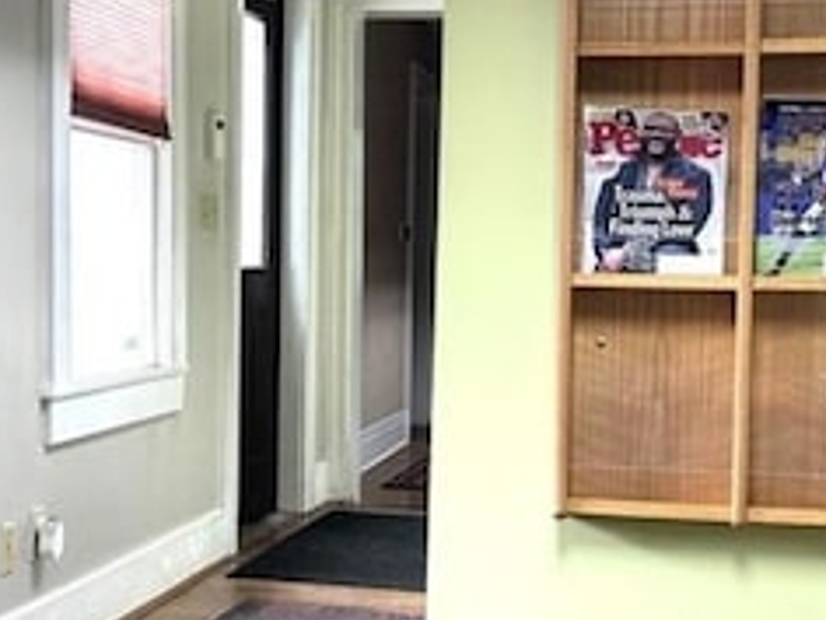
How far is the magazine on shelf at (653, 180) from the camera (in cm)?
232.2
